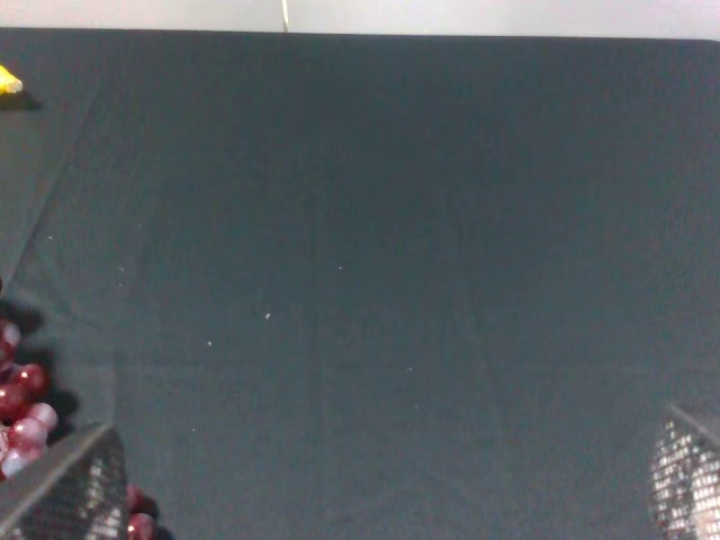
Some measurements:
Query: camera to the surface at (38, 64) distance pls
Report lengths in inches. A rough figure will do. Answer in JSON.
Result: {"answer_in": 24}
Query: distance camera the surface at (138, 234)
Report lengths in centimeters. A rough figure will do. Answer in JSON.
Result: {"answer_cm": 49}
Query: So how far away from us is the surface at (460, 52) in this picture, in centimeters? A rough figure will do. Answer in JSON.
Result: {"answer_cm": 64}
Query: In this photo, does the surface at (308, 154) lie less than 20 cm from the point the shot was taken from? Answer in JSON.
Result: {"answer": false}
